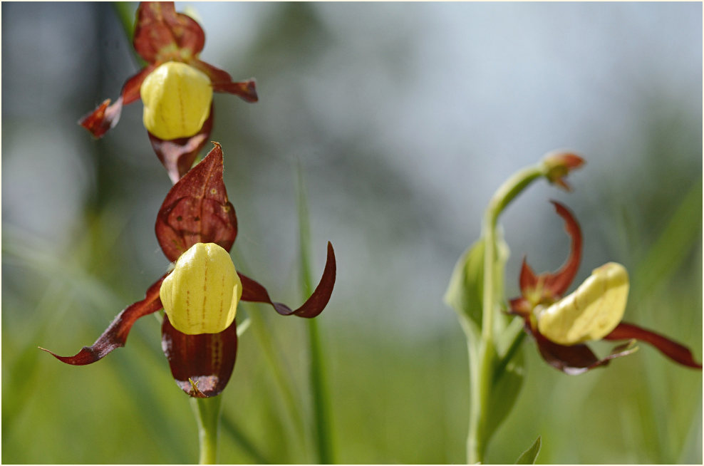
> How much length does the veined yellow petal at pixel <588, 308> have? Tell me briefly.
It measures roughly 1.4 inches.
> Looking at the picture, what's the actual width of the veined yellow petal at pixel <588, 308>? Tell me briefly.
Looks like 0.8 inches.
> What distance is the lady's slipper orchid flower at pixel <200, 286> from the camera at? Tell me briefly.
Roughly 8.5 inches.
